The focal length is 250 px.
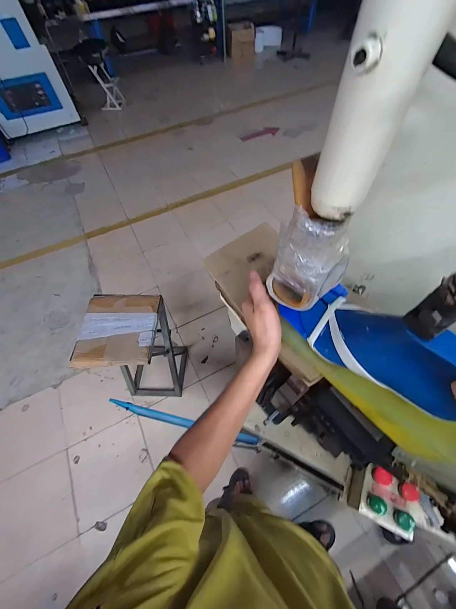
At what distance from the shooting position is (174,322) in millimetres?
1708

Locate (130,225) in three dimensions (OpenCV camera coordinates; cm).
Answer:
(-87.9, -70.9, 225.1)

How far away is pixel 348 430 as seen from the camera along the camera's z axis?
0.401 metres

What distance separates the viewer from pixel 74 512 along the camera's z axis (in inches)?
45.88

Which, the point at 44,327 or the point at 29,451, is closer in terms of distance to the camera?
the point at 29,451

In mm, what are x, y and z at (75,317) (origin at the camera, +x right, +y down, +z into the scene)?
(-1074, 92, 1763)

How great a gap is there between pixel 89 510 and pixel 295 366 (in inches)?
53.83

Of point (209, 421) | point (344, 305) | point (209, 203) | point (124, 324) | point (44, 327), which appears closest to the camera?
point (209, 421)

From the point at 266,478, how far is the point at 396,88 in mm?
1478

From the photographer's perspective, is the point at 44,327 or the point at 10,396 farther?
the point at 44,327

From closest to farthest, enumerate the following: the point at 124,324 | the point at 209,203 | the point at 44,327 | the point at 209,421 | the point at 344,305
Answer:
the point at 209,421
the point at 344,305
the point at 124,324
the point at 44,327
the point at 209,203

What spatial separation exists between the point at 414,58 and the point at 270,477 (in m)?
1.501

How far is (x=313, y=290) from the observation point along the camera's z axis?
1.161 feet

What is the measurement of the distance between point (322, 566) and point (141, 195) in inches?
107.19

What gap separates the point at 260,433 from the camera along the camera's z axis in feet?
2.450

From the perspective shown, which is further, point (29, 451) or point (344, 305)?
point (29, 451)

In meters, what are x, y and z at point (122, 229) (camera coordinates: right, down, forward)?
(-0.937, -0.667, 2.219)

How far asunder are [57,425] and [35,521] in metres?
0.406

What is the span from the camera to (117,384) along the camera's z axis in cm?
147.8

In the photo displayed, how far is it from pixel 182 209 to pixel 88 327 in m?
1.663

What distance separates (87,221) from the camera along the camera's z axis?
88.66 inches

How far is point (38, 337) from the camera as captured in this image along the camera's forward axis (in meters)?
1.678

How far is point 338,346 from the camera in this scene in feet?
1.227
